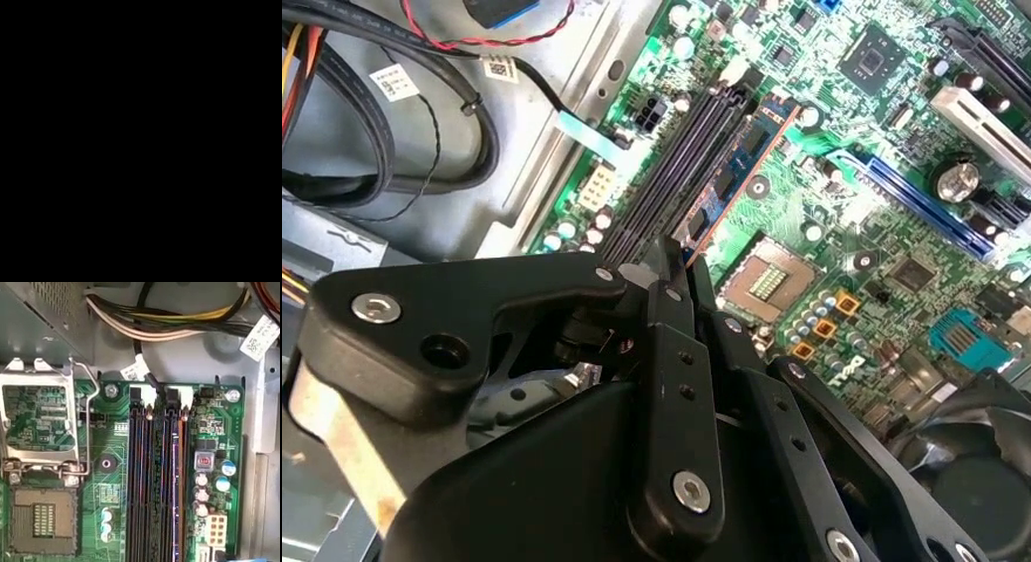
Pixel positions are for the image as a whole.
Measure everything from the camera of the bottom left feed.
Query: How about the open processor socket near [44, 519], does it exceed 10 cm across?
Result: no
